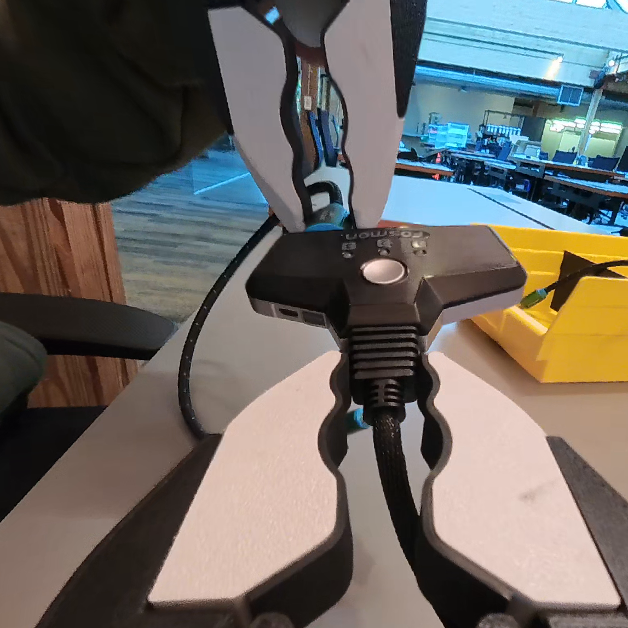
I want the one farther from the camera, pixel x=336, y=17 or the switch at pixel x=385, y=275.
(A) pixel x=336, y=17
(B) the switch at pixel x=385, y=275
(A) pixel x=336, y=17
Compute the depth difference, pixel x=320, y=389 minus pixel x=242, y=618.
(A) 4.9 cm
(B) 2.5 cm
(A) 4.9 cm
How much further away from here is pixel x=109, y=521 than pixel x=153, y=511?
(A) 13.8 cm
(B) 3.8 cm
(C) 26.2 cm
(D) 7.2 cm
(A) 13.8 cm
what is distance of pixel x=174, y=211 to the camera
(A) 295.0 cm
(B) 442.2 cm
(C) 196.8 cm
(B) 442.2 cm
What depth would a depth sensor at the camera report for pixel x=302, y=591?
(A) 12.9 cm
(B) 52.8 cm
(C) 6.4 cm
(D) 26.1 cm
(C) 6.4 cm
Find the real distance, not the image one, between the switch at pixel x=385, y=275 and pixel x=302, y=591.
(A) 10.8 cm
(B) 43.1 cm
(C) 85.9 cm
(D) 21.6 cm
(A) 10.8 cm
